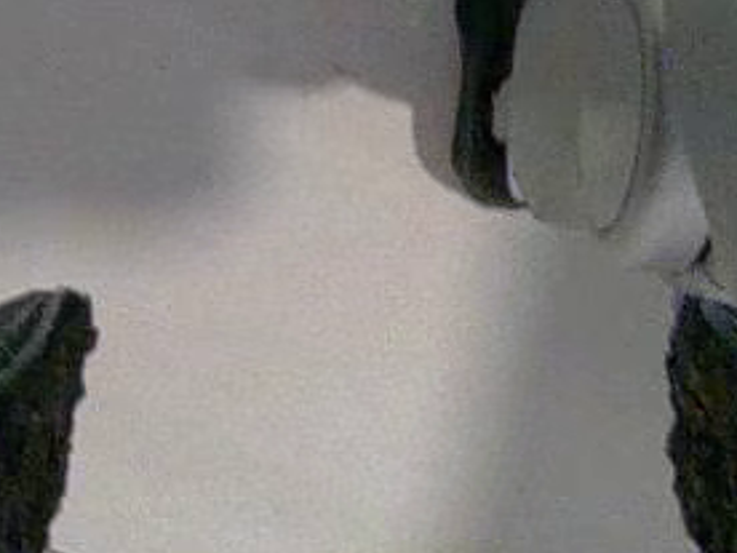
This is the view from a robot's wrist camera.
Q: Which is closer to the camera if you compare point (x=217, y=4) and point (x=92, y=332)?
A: Point (x=92, y=332).
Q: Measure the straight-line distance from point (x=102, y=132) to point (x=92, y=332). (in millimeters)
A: About 485 millimeters.
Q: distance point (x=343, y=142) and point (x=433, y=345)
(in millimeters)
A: About 134 millimeters.
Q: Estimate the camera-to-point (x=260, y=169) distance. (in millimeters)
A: About 599 millimeters.
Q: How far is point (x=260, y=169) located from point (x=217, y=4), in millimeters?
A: About 94 millimeters.
